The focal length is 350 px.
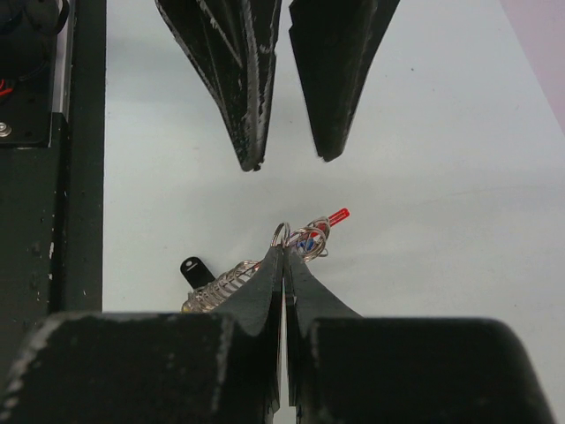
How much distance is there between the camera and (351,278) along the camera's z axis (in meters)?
0.39

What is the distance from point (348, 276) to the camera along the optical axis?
0.39 metres

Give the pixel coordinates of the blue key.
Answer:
(309, 241)

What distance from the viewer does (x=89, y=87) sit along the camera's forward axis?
15.33 inches

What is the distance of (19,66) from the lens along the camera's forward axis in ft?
1.13

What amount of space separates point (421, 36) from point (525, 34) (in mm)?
241

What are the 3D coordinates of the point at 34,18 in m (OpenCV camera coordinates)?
(-0.269, -0.208, 0.366)

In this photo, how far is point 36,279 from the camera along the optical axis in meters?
0.30

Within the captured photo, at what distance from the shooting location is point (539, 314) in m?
0.44

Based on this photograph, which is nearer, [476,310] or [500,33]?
[476,310]

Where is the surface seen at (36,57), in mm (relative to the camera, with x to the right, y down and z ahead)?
(-258, -161, 352)

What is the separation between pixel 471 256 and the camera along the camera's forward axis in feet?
1.45

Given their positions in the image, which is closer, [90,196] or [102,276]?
[102,276]

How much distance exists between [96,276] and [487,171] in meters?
0.52

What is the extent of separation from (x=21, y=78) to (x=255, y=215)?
0.922 feet

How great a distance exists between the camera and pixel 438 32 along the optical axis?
594 millimetres

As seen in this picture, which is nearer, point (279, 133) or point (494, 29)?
point (279, 133)
